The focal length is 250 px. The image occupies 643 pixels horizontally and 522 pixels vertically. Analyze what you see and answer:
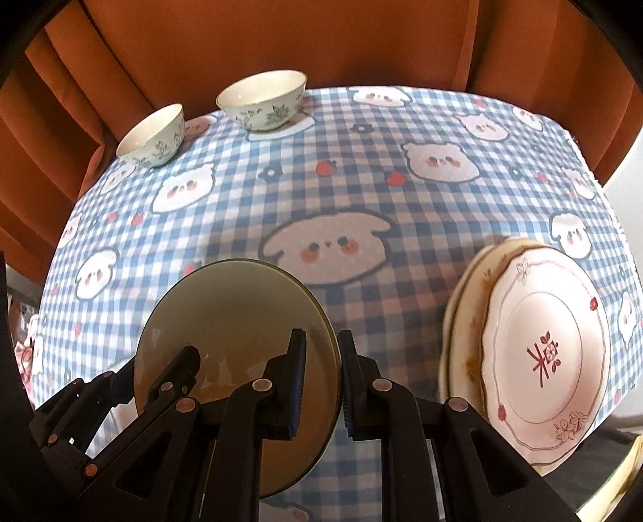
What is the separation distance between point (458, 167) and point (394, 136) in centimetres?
9.4

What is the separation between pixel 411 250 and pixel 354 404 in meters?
0.167

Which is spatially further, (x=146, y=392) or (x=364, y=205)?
(x=364, y=205)

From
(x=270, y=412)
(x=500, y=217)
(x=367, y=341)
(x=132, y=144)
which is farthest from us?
(x=132, y=144)

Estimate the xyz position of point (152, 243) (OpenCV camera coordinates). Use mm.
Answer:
(-199, -37, 245)

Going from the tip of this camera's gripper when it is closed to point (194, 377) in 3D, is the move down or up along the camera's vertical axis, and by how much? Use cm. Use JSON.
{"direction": "down", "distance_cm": 2.4}

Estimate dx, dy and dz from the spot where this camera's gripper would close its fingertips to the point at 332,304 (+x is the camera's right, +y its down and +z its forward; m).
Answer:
(0.009, -0.013, 0.068)

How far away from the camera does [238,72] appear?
0.299 metres

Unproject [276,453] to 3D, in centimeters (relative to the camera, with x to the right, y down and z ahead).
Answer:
(-2.0, 8.2, 9.1)

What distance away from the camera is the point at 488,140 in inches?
10.82

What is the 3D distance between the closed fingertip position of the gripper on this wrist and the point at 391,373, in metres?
0.077

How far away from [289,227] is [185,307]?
0.425ft

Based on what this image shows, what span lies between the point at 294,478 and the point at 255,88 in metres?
0.426

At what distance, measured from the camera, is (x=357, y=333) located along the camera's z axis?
7.31 inches

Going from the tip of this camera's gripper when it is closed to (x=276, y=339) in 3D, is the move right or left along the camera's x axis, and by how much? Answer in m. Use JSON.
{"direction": "left", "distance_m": 0.025}

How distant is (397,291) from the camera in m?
0.196

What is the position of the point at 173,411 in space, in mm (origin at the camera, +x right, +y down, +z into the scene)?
(-48, 45, 62)

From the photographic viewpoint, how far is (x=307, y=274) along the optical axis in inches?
8.30

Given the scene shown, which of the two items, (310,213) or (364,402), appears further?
(310,213)

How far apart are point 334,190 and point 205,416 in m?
0.231

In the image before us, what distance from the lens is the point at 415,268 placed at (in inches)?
8.00

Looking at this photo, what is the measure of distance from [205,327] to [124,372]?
62mm

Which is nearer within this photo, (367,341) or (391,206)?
(367,341)

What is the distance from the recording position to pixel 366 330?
0.186m

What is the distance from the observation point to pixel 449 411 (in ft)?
0.206

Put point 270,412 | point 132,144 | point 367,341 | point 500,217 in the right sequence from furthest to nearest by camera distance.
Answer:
point 132,144, point 500,217, point 367,341, point 270,412

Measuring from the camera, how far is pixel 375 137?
0.922 ft
